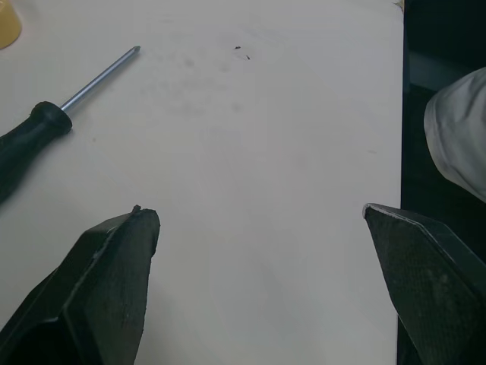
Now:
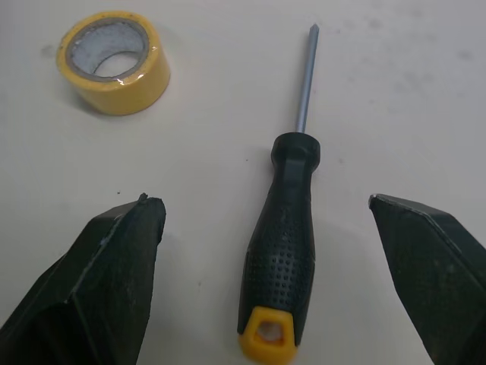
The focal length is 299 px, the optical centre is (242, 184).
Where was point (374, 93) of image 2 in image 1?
[130, 105]
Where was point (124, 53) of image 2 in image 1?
out of view
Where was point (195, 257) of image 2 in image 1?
out of view
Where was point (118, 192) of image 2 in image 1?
out of view
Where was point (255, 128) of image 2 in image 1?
[26, 94]
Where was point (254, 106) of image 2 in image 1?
[37, 80]
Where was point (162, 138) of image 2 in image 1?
out of view
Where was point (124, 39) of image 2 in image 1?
out of view
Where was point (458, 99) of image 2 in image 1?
[186, 132]
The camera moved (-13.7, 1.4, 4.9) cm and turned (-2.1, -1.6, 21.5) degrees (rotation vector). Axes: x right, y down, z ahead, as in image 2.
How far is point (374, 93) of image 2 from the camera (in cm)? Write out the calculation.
Same point in image 1: (130, 105)
Lens distortion: small
Without the rotation = (130, 105) rotated by (2.1, 1.6, -21.5) degrees = (115, 139)
Parallax in x = 115 - 374 = -259 px
Pixels from centre = 115 - 242 = -127 px
Depth = (focal length * move right - pixels from centre * move ahead) / parallax = (299 * (-13.7) - (-127) * 4.9) / (-259) = (-4096.3 - (-622.3)) / (-259) = -3474 / (-259) = 13.4 cm
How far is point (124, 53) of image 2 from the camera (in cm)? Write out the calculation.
Same point in image 1: out of view, so can't triangulate
Estimated depth ≈ 14.3 cm
